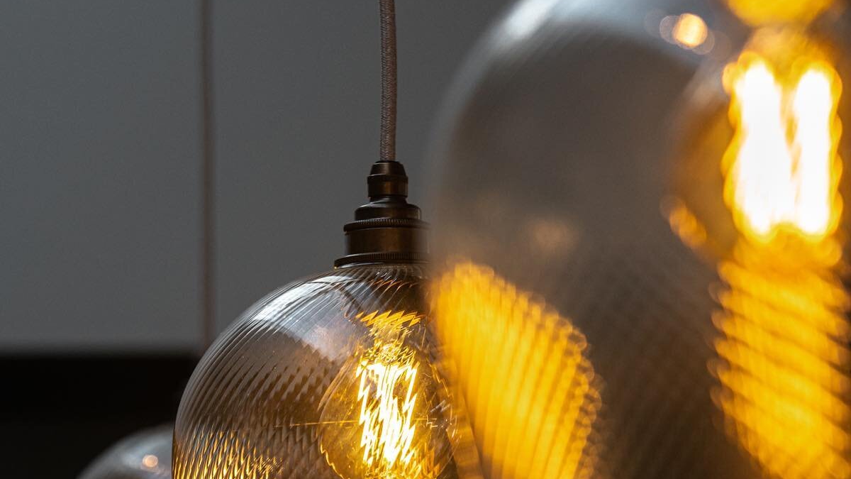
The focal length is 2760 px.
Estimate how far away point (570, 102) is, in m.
0.999
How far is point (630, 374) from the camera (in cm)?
99.4
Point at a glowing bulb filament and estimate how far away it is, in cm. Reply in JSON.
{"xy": [783, 150], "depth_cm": 97.3}
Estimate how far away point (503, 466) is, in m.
1.045
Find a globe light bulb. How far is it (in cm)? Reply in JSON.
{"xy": [388, 410], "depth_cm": 141.3}
